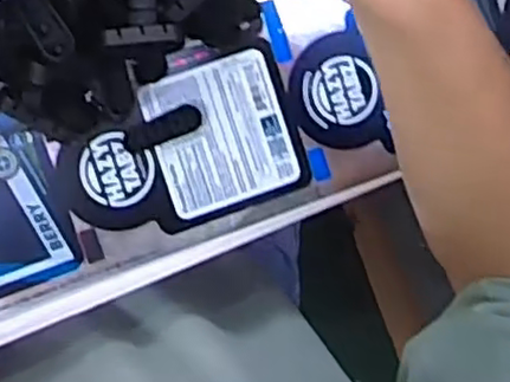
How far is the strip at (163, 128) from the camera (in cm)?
44.8
